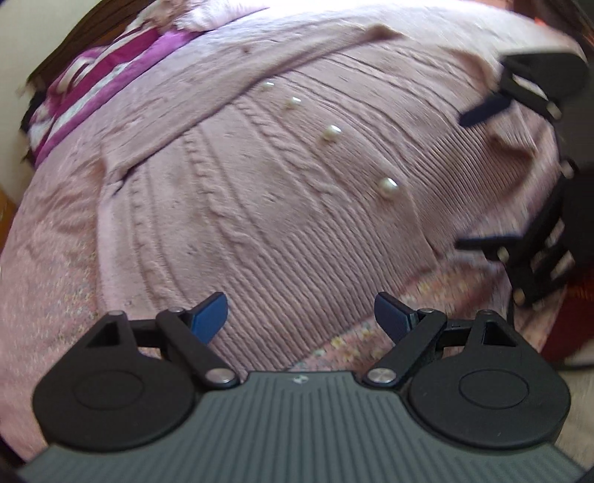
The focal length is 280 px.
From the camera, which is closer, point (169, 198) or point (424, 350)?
point (424, 350)

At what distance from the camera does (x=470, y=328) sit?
0.258 ft

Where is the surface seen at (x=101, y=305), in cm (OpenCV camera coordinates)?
(-16.0, 6.2, 17.3)

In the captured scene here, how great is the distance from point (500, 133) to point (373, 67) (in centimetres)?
16.8

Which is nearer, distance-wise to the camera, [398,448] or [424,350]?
[398,448]

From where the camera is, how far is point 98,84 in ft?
3.573

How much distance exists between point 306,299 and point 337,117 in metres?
0.152

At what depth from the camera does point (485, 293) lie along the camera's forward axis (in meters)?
0.150

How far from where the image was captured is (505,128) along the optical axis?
7.29 inches

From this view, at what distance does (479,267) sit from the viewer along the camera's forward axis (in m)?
0.161

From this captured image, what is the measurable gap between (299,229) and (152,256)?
0.115 m

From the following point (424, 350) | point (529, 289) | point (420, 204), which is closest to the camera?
point (424, 350)

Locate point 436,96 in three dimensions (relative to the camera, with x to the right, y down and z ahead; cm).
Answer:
(13.1, -12.7, 22.3)

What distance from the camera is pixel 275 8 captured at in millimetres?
977

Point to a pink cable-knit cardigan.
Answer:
(260, 208)

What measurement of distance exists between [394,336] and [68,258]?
0.328 meters

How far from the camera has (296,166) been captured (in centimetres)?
20.4

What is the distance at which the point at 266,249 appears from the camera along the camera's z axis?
0.596 feet
